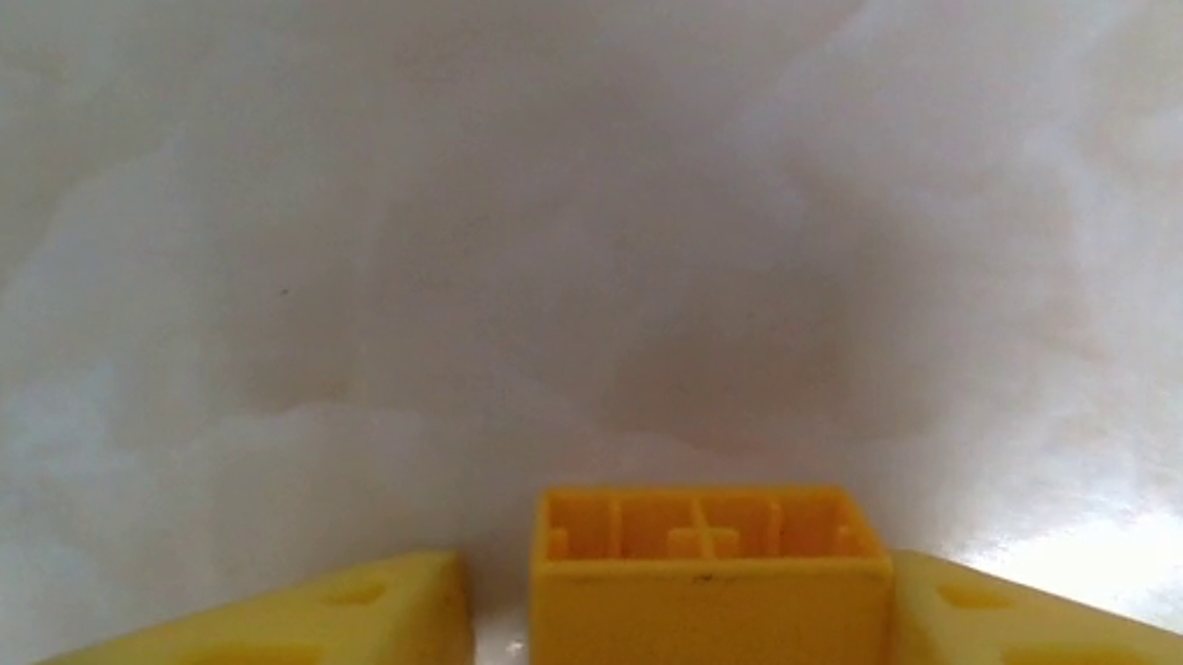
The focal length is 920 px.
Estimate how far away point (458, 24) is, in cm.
8.2
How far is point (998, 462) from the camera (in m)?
0.095
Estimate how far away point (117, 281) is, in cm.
8.4
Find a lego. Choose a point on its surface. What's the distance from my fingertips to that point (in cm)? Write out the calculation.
Where the fingertips would meet: pixel (665, 590), depth ≈ 9.4 cm
Lego: pixel (706, 631), depth ≈ 8.0 cm
Ahead = object depth − fingertip depth = 8.0 − 9.4 = -1.4 cm
Right of the fingertips ≈ 0.4 cm
Down from the fingertips ≈ -0.1 cm
Total distance = √(ahead² + right² + down²) = √((-1.4)² + 0.4² + (-0.1)²) = 1.5 cm
